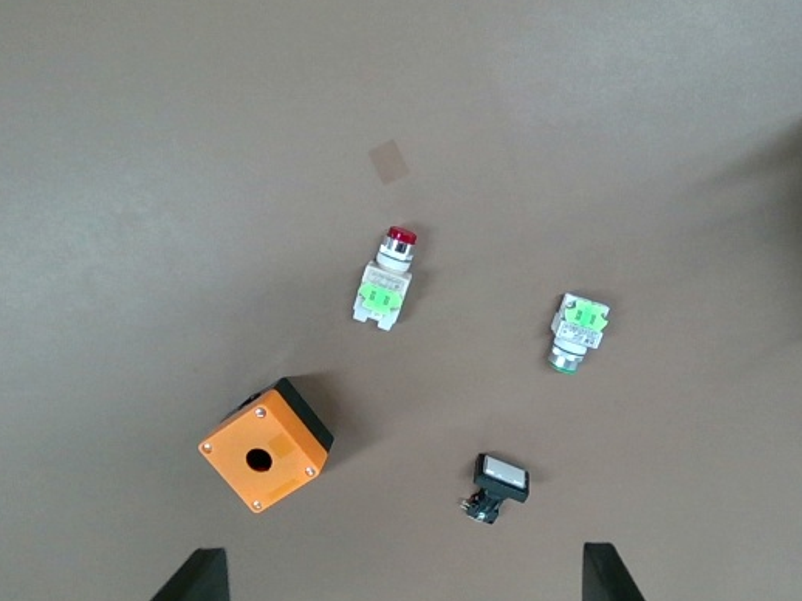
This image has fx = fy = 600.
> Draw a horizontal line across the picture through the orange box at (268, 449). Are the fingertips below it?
yes
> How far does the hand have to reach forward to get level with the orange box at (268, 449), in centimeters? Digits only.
31.8
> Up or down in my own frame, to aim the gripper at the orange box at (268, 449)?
down
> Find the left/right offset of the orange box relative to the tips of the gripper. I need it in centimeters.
left: 13.6
